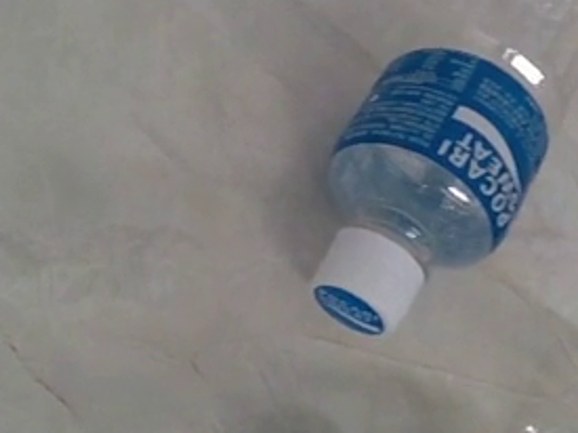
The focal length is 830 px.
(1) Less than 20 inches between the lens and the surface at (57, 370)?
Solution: Yep.
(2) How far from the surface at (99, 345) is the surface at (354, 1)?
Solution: About 6.6 inches.
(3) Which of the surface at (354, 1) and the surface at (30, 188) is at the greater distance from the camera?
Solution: The surface at (354, 1).
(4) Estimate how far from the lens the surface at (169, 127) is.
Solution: About 11.0 inches.
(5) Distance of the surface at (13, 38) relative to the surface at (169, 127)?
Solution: About 2.2 inches.
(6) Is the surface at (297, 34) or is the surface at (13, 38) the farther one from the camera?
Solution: The surface at (297, 34).
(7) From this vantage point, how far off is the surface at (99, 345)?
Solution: About 9.9 inches.
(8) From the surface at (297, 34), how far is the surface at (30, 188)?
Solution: About 4.6 inches.
